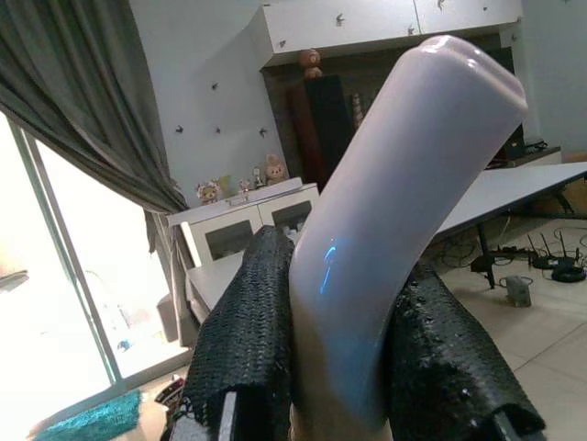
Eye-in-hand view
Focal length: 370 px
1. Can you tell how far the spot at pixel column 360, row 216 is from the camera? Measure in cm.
6.7 cm
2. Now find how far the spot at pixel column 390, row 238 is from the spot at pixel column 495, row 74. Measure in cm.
3.4 cm
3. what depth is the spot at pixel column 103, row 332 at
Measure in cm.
173.4 cm
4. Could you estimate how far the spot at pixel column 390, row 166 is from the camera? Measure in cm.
6.6 cm
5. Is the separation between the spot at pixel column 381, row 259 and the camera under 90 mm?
yes
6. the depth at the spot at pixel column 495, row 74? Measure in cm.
6.4 cm
